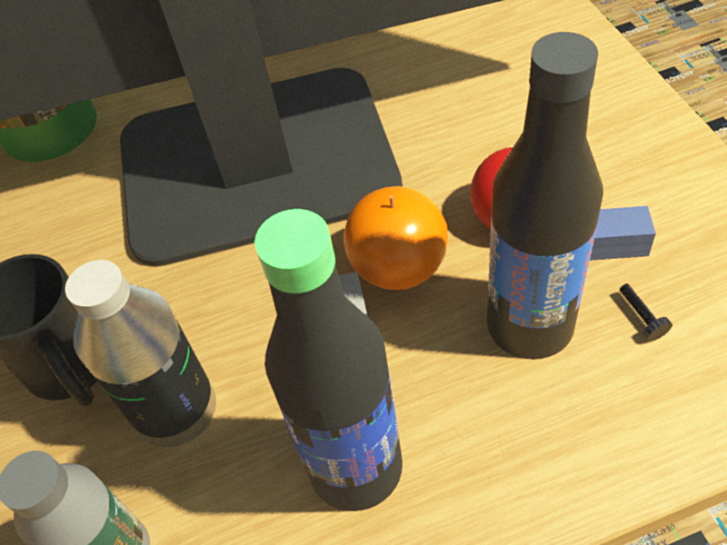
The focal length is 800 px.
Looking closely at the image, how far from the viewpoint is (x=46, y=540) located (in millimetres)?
404

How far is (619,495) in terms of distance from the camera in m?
0.477

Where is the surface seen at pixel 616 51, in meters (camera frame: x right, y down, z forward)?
(0.223, -0.195, 0.706)

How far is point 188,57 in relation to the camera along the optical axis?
0.537 m

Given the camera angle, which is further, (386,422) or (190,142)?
(190,142)

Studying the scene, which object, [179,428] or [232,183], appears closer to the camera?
[179,428]

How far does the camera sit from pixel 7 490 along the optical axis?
1.278 ft

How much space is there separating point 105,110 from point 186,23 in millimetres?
244

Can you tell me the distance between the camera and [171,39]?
0.554 meters

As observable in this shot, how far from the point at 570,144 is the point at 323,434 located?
189mm

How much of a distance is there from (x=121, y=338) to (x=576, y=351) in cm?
29.3

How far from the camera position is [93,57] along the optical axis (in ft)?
1.806

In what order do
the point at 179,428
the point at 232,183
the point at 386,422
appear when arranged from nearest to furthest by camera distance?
1. the point at 386,422
2. the point at 179,428
3. the point at 232,183

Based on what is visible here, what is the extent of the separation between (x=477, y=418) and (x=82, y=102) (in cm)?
43.7

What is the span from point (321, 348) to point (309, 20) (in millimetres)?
302

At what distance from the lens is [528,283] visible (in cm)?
46.7

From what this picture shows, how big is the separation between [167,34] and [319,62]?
0.695 ft

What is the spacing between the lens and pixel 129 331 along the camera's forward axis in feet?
1.429

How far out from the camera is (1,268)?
52.6 centimetres

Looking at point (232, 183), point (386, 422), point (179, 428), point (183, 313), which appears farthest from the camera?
point (232, 183)

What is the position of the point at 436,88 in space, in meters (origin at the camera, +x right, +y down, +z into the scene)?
(0.064, -0.161, 0.701)

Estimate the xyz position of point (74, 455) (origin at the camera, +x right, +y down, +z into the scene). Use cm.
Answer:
(-19.1, 12.1, 52.8)
